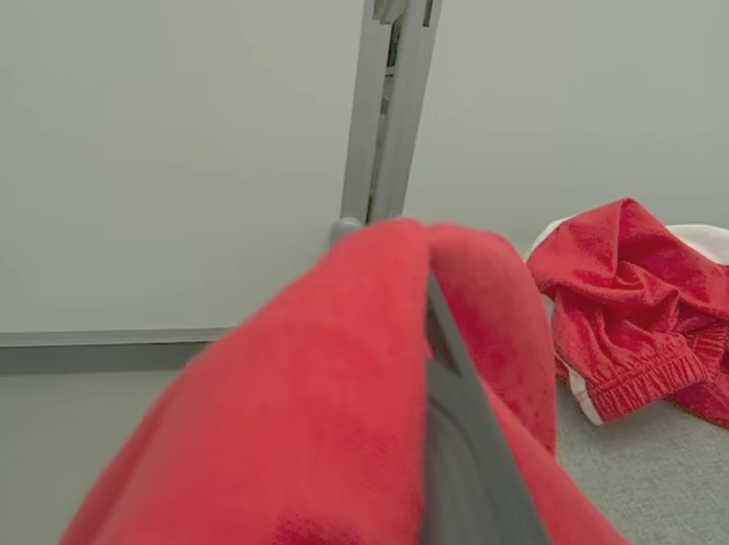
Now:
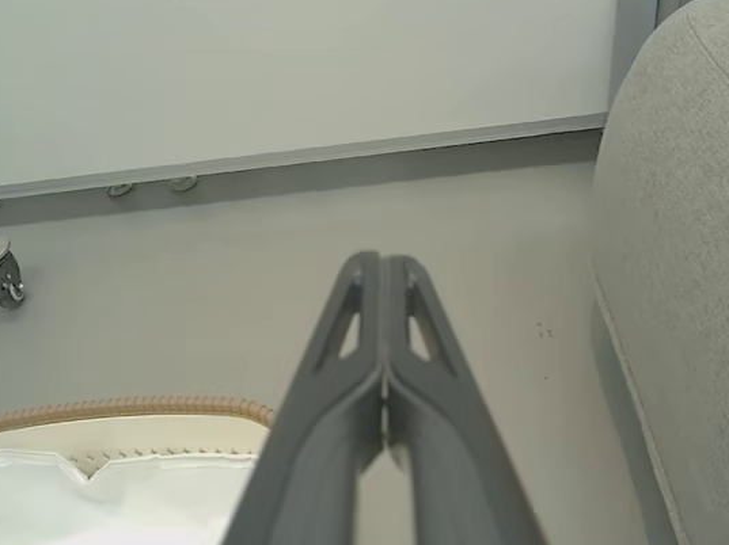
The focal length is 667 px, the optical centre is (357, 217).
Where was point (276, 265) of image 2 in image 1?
out of view
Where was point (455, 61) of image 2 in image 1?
[180, 267]
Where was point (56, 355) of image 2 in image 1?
out of view
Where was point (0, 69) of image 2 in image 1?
out of view
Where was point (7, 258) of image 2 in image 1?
out of view
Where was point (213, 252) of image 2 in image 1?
out of view
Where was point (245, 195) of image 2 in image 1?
out of view
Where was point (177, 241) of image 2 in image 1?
out of view
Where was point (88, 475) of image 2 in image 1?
out of view
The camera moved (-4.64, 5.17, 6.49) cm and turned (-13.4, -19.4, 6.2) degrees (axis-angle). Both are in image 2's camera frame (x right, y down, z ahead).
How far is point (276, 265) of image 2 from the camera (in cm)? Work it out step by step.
Same point in image 1: out of view, so can't triangulate
Depth by eye ~ 78.1 cm
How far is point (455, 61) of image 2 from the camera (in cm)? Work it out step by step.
Same point in image 1: (180, 267)
Lens distortion: small
Corrected for the turn = (180, 267) rotated by (13.4, 19.4, -6.2) degrees = (408, 116)
Disparity in y = 116 - 61 = 55 px
Pixels from centre = 116 - 217 = -101 px
Depth = (focal length * move down - pixels from centre * move ahead) / disparity = (667 * 5.17 - (-101) * 6.49) / 55 = (3448.39 - (-655.49)) / 55 = 4103.88 / 55 = 74.6 cm
